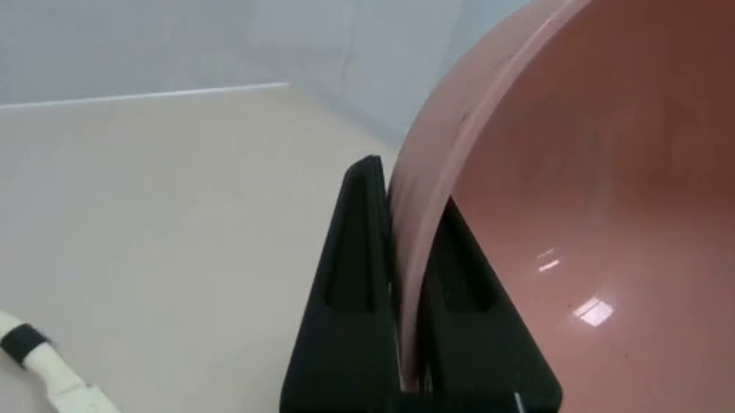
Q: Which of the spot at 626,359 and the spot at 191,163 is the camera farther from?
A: The spot at 191,163
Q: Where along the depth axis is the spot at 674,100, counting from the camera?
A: 5.6 inches
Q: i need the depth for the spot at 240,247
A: 20.6 inches
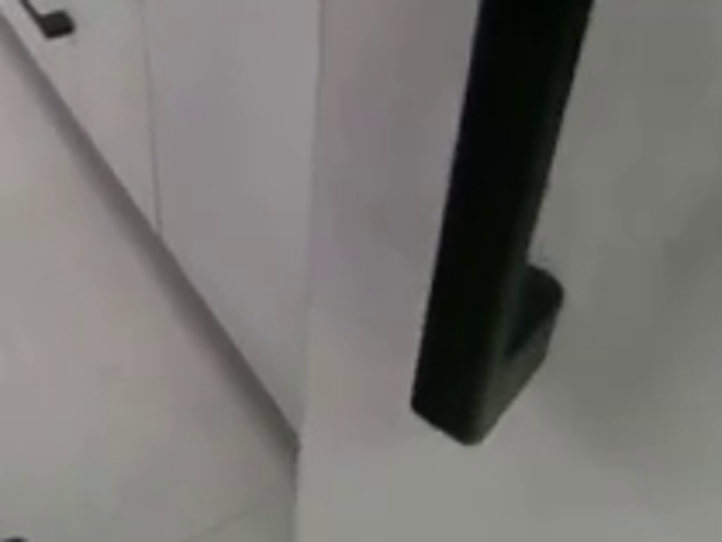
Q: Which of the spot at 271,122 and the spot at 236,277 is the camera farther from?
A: The spot at 236,277
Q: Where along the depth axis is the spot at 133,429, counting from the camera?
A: 32.8 inches
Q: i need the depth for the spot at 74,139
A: 39.9 inches
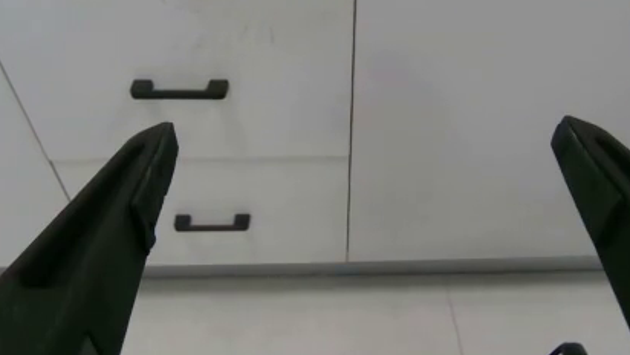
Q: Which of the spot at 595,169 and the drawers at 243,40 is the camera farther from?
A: The drawers at 243,40
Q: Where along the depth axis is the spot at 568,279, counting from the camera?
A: 33.0 inches
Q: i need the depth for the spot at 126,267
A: 4.0 inches
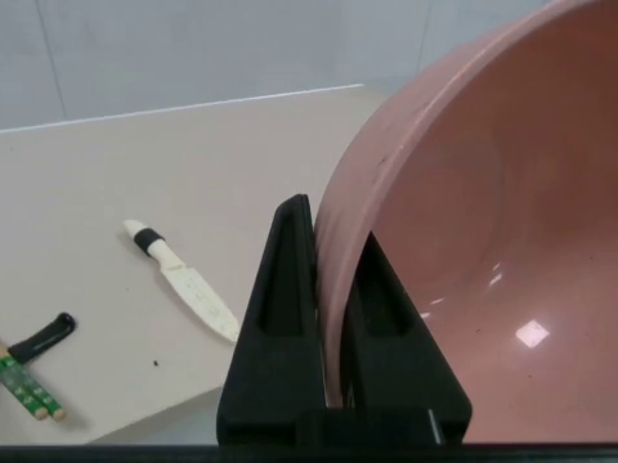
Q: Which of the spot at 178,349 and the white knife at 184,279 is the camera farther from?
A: The white knife at 184,279
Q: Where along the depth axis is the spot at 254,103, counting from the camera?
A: 32.5 inches
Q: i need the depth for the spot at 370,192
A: 3.2 inches
